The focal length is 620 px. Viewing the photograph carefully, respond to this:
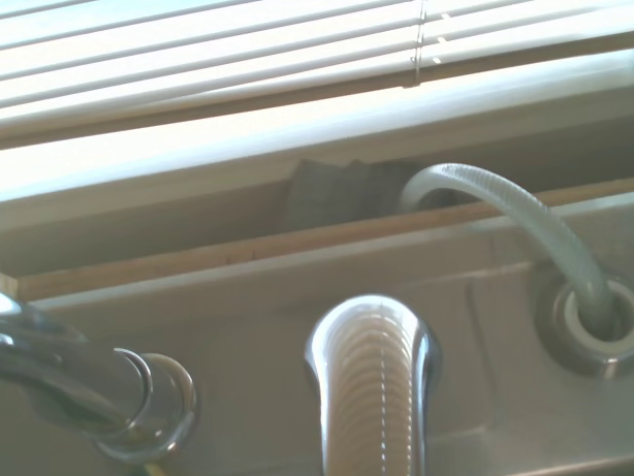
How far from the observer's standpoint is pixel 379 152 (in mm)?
370

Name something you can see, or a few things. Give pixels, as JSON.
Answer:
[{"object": "handle", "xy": [371, 408]}]

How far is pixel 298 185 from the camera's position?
1.240ft

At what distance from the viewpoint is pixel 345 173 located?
1.231 feet

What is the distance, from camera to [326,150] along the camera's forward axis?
36.9 cm

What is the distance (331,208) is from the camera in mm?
382

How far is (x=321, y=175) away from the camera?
37.5 centimetres
